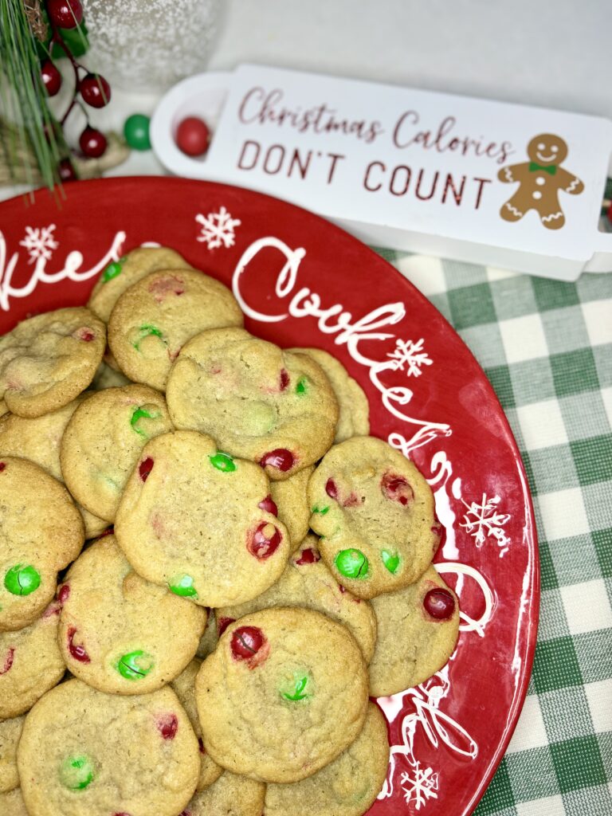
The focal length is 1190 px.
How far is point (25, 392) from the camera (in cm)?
46.0
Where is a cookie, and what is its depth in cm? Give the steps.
Position in the image: (200, 522)
Opposite edges: (141, 453), (264, 590)
Apparent size = sqrt((264 - 141)**2 + (590 - 453)**2) = 184 px
Physical size ~ 6.8 cm
Depth = focal length * physical size / apparent size = 1190 * 6.8 / 184 = 44.0 cm
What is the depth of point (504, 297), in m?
0.53
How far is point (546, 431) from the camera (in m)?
0.51
